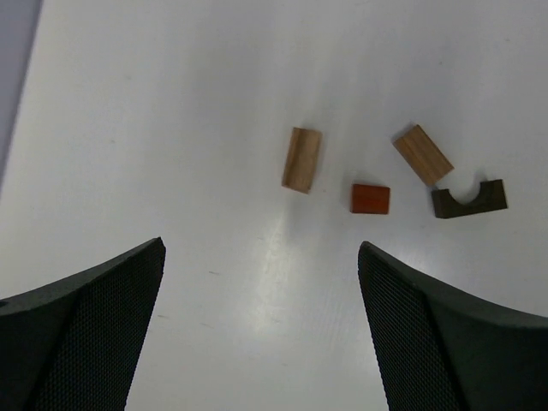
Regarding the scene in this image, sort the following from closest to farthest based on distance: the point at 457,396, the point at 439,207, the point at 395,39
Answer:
the point at 457,396
the point at 439,207
the point at 395,39

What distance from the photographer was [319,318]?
37.9 centimetres

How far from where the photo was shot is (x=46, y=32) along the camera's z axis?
42.8 centimetres

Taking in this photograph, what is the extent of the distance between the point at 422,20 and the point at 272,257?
304 mm

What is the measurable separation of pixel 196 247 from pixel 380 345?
313 mm

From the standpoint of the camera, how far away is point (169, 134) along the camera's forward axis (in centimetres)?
40.4

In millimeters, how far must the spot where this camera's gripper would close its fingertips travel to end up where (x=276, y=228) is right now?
236

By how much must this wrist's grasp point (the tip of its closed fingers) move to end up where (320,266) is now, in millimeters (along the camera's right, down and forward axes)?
(60, 49, 228)

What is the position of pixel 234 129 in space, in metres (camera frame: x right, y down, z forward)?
(-0.045, -0.091, 0.391)

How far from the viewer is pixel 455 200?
1.074ft

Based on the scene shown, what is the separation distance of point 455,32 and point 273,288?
340mm

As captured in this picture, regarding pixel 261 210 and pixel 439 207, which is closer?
pixel 439 207

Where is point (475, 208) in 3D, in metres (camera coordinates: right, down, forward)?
(0.198, 0.001, 0.324)

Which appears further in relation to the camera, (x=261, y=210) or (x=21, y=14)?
(x=21, y=14)

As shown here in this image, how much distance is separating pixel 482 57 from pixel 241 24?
265 millimetres

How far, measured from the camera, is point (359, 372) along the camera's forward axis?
0.374m

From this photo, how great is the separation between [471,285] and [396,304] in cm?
31.0

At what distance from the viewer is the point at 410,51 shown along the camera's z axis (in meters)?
0.357

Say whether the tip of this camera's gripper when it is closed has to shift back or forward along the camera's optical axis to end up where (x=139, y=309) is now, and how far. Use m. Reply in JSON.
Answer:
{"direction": "back", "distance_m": 0.028}

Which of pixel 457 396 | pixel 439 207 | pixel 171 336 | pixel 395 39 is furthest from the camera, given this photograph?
pixel 171 336

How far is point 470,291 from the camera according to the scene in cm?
35.3

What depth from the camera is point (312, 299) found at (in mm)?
380

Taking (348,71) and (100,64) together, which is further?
(100,64)

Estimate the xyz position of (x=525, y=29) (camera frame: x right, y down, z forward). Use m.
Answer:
(0.258, -0.182, 0.339)

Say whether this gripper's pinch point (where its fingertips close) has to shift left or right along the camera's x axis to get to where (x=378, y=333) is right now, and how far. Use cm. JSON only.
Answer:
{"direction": "right", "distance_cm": 4.4}

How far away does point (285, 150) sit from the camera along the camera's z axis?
38.2 cm

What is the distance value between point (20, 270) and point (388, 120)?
503 mm
